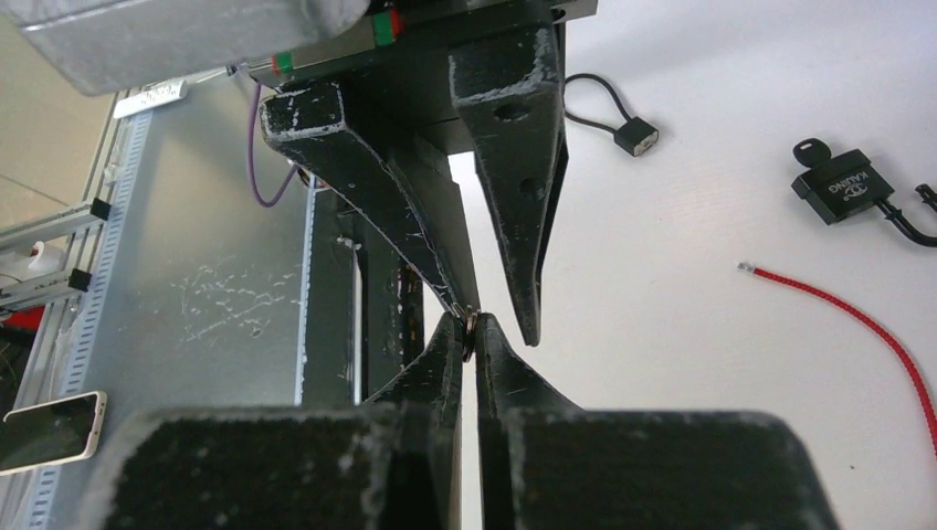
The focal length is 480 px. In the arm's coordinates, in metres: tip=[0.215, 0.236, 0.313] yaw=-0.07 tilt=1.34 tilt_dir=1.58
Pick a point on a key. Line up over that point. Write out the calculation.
Key: at (469, 321)
Spot straight below the gripper: (470, 322)
Gap right in the image ≈ 0.003 m
Gap up in the image ≈ -0.004 m
Image right, in the arm's axes = (cos(yaw), sin(yaw)) = (cos(-0.07), sin(-0.07)) = (0.998, -0.070)
Image up, in the arm's axes = (-sin(yaw), cos(yaw)) = (0.070, 0.998)
Move = gap right * image right + gap up * image up = 0.003 * (0.998, -0.070) + (-0.004) * (0.070, 0.998) = (0.003, -0.004) m
Goal = tip + move = (0.215, 0.236) + (0.003, -0.004) = (0.218, 0.232) m
Distance to move = sqrt(0.003^2 + (-0.004)^2) = 0.005 m
Already lined up (within 0.02 m)? 0.005 < 0.02, so yes
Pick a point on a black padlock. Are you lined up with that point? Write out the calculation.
Black padlock: at (845, 189)
Spot straight below the gripper: (470, 322)
Gap right in the image ≈ 0.239 m
Gap up in the image ≈ 0.179 m
Image right, in the arm's axes = (cos(yaw), sin(yaw)) = (cos(-0.07), sin(-0.07)) = (0.998, -0.070)
Image up, in the arm's axes = (-sin(yaw), cos(yaw)) = (0.070, 0.998)
Move = gap right * image right + gap up * image up = 0.239 * (0.998, -0.070) + 0.179 * (0.070, 0.998) = (0.251, 0.162) m
Goal = tip + move = (0.215, 0.236) + (0.251, 0.162) = (0.466, 0.398) m
Distance to move = sqrt(0.251^2 + 0.162^2) = 0.299 m
Lined up (within 0.02 m)? 0.299 >= 0.02, so no
